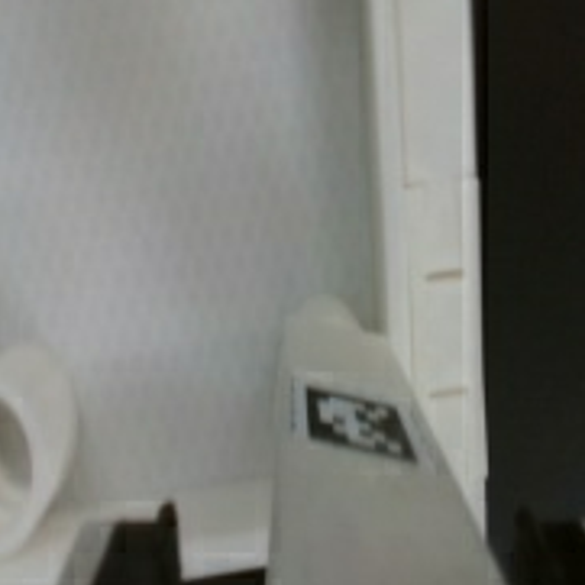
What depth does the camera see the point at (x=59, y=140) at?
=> around 172 millimeters
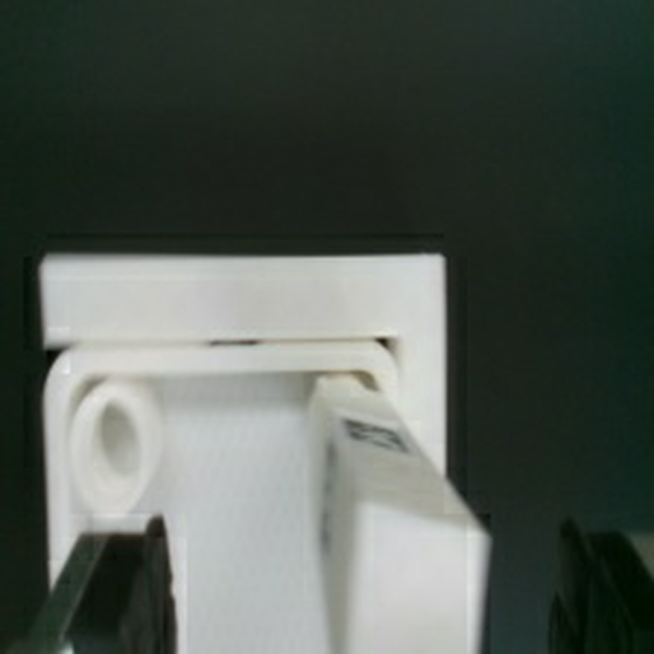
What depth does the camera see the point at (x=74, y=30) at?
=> around 213 millimeters
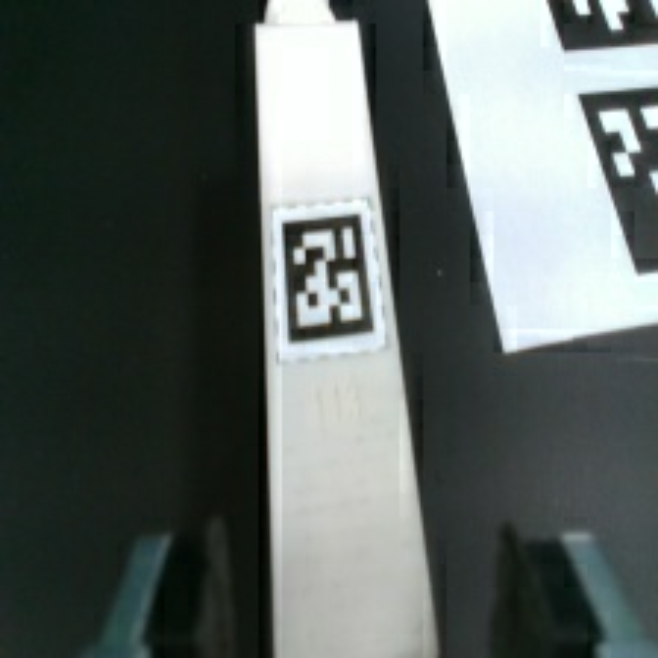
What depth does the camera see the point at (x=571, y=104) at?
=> around 175 millimeters
